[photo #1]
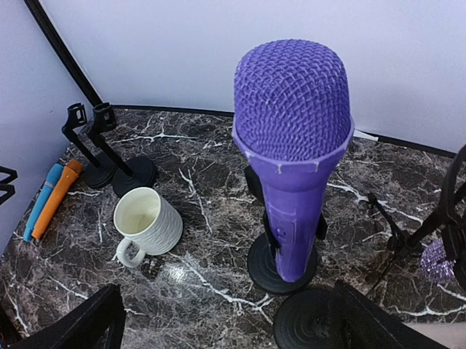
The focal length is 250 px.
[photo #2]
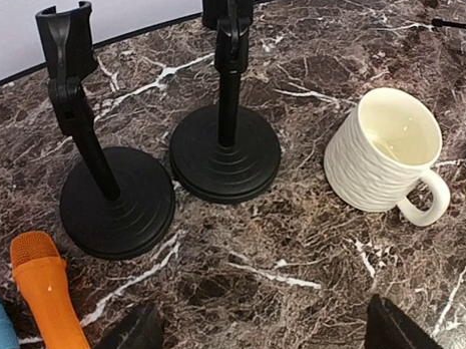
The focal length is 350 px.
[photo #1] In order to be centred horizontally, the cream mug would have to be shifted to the right.
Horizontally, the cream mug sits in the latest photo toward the right.
